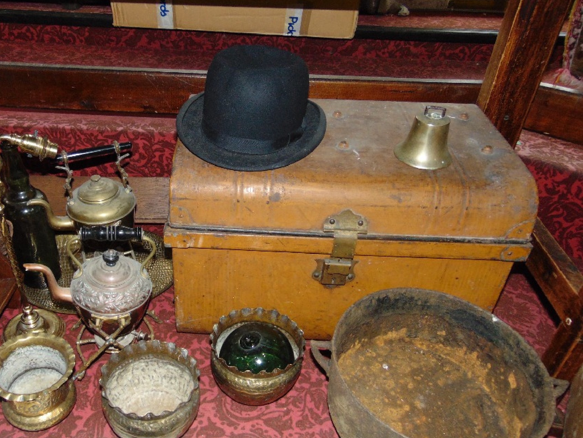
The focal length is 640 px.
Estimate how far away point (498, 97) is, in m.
1.380
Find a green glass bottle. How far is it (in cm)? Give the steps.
Position in the image: (27, 219)
Opposite edges: (6, 142), (45, 287)
Size in the image = sqrt((45 - 6)**2 + (287 - 142)**2) = 150 px
Physical size ~ 31.0 cm
Distance = focal length * physical size / size in the image = 640 * 31.0 / 150 = 132.3 cm
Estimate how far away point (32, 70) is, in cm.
165.3
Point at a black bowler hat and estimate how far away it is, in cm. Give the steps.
Position in the image: (253, 111)
Opposite edges: (178, 132), (306, 95)
Size in the image = sqrt((306 - 178)**2 + (132 - 95)**2) = 133 px
Physical size ~ 24.3 cm
Distance = focal length * physical size / size in the image = 640 * 24.3 / 133 = 116.9 cm
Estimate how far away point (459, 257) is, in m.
1.186
